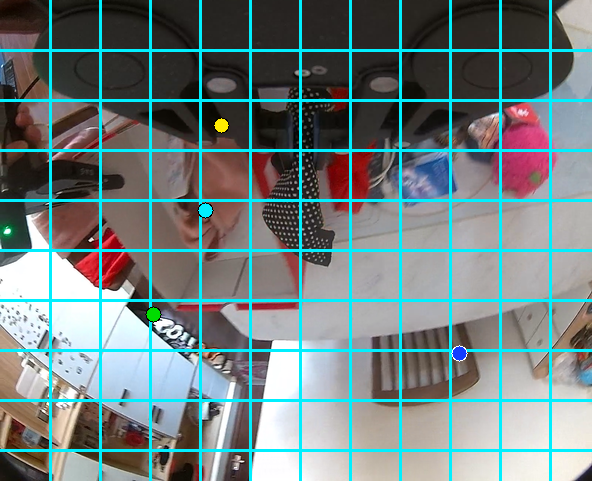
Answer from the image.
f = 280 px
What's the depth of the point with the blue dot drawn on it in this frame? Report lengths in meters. Approximately 0.909 meters
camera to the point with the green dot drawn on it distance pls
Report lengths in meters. Approximately 2.040 meters
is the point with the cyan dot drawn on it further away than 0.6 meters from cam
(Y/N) N
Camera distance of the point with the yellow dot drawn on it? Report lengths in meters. Approximately 0.088 meters
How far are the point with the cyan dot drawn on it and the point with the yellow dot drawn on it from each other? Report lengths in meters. Approximately 0.267 meters
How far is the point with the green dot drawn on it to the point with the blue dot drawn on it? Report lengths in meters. Approximately 2.237 meters
